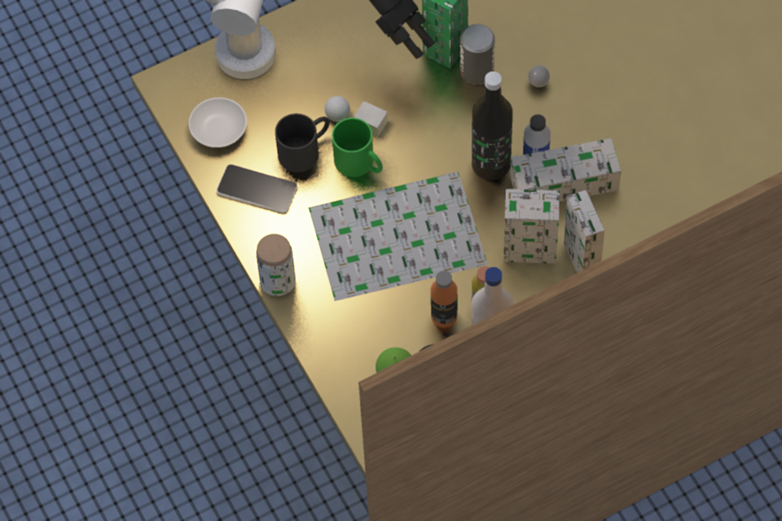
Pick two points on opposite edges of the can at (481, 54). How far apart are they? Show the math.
Real size ≈ 6.4 cm
Edges: (460, 54), (494, 54)
Size in pixels = 494 - 460 = 34 px
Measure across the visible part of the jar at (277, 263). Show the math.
Real size ≈ 6.6 cm
Edges: (257, 266), (293, 262)
Size in pixels = √((293 - 257)² + (266 - 262)²) = 36 px
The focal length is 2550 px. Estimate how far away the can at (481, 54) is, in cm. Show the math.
Depth = focal length · real size / size in pixels = 2550 · 6.4 / 34 = 480.0 cm
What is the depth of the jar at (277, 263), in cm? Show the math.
Depth = focal length · real size / size in pixels = 2550 · 6.6 / 36 = 467.5 cm
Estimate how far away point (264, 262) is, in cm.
466.3
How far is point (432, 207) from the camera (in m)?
4.853
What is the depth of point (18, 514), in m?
5.344
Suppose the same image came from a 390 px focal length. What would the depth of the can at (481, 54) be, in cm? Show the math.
Depth = focal length · real size / size in pixels = 390 · 6.4 / 34 = 73.4 cm
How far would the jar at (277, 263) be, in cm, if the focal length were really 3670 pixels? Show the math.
Depth = focal length · real size / size in pixels = 3670 · 6.6 / 36 = 672.8 cm
